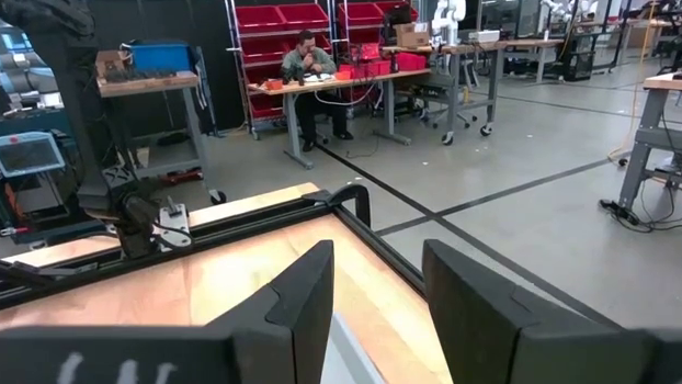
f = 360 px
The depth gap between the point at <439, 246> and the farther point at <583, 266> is 1.8 meters.
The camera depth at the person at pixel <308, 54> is 3.4 meters.
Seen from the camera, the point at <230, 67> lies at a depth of 4.5 meters.
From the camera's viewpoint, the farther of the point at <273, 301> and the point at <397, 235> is the point at <397, 235>.
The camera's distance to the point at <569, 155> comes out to 3.3 meters.
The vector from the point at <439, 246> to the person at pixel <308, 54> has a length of 3.6 meters.
